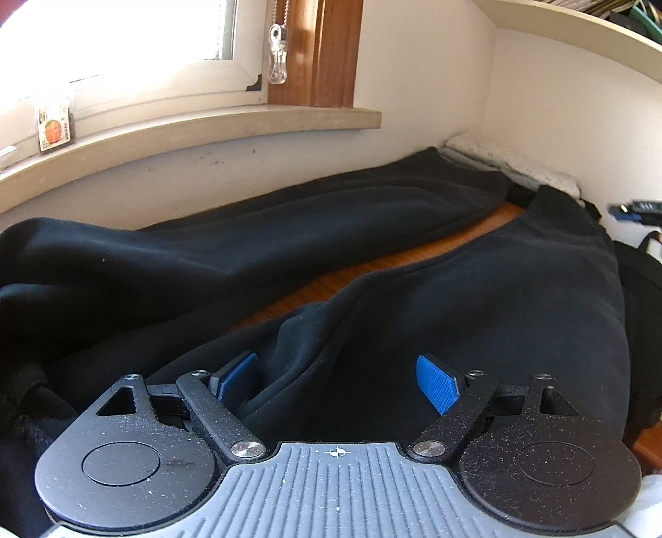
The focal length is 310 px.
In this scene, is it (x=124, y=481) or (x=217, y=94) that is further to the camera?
(x=217, y=94)

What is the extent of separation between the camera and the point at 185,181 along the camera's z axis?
0.988 ft

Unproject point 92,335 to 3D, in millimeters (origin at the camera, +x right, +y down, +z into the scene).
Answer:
(-143, 33, 137)

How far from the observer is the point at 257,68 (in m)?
0.37

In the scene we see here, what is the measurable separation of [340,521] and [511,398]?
0.219ft

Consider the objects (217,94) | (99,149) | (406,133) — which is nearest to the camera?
(99,149)

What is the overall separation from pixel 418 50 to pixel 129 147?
0.52 meters

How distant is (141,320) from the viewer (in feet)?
0.51

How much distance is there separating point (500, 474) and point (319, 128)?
37.8cm

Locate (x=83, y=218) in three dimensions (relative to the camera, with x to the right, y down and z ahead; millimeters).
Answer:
(-252, -61, 228)

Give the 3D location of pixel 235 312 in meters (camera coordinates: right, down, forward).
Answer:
(-0.062, 0.021, 0.185)

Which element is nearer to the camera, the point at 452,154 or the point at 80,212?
the point at 80,212

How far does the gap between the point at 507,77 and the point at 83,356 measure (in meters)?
1.01

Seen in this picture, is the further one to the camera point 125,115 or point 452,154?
point 452,154

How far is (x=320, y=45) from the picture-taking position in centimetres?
31.2

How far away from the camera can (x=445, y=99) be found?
56.9 centimetres

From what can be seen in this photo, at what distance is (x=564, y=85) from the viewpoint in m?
0.53

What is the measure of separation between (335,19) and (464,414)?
17.25 inches

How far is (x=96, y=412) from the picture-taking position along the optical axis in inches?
2.36

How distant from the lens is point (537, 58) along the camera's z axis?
54.2cm

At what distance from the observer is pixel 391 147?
52.5 centimetres

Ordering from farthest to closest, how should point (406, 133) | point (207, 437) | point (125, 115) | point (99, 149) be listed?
point (406, 133), point (125, 115), point (99, 149), point (207, 437)

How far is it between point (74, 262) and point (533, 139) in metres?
0.96
